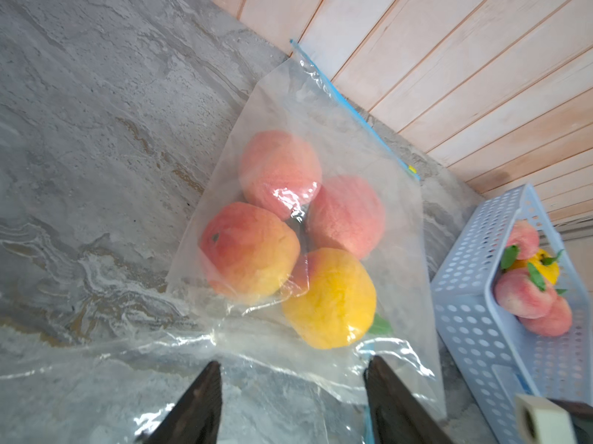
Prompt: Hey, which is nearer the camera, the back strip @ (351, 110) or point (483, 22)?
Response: point (483, 22)

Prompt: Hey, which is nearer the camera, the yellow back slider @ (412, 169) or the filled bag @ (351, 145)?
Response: the filled bag

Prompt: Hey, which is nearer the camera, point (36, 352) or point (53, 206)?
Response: point (36, 352)

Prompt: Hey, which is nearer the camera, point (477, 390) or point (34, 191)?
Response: point (34, 191)

